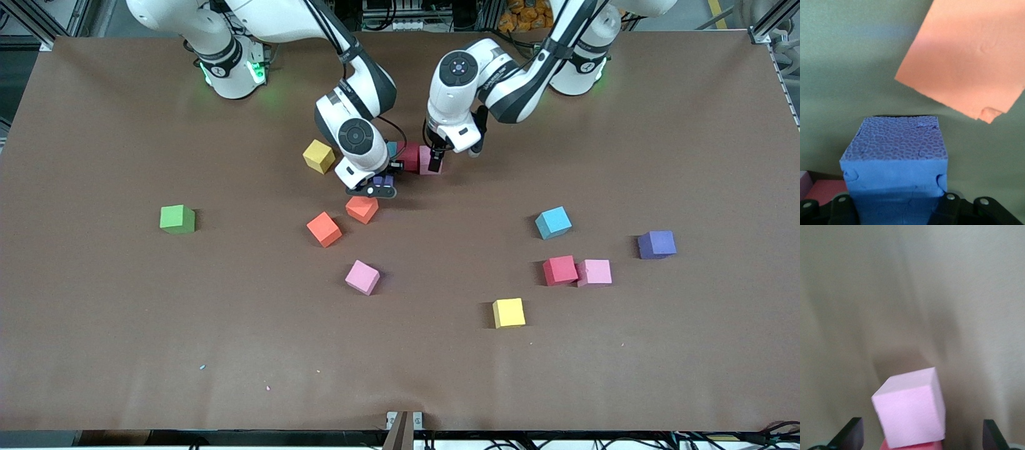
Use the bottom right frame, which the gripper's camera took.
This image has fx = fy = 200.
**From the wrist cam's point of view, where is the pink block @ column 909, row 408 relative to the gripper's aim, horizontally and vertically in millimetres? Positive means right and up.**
(-15, +6)

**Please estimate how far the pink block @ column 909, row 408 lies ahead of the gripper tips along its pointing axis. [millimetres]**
32

